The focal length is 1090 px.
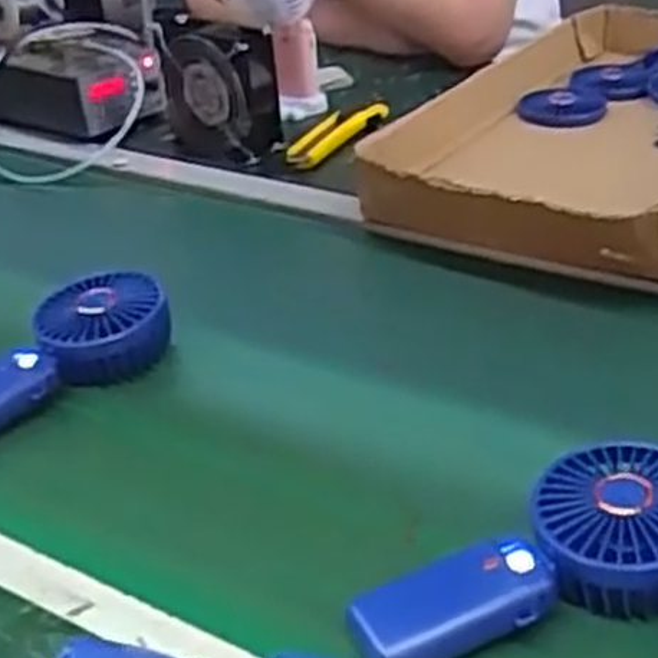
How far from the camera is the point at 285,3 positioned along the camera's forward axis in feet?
3.464

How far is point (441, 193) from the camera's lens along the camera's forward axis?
808mm

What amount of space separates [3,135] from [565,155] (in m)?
0.566

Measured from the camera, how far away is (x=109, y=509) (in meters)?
0.623

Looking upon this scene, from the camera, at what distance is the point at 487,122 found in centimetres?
104.2

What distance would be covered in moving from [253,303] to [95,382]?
0.671 ft

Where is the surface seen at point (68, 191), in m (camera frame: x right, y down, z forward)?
(-0.240, -0.127, 1.017)

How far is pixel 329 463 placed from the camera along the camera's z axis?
25.00 inches

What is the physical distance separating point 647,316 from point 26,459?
1.381ft

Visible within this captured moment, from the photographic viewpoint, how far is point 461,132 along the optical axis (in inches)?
39.87

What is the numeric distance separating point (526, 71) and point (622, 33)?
0.526 feet

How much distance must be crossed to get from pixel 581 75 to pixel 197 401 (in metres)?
0.615

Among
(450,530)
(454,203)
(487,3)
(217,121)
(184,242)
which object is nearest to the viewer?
(450,530)

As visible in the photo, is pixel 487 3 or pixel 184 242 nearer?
pixel 184 242

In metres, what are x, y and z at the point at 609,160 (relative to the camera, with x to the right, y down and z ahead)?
(0.257, -0.155, 0.983)

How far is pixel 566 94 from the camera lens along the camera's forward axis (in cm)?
106.1

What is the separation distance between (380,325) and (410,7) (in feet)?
1.697

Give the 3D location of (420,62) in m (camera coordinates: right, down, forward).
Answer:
(0.104, -0.303, 1.225)

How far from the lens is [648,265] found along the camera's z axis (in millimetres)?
746

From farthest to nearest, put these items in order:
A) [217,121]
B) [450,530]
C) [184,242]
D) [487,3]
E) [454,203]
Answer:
[487,3], [217,121], [184,242], [454,203], [450,530]

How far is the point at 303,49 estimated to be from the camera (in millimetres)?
1121

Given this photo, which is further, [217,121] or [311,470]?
[217,121]

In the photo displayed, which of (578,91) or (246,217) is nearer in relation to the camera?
(246,217)
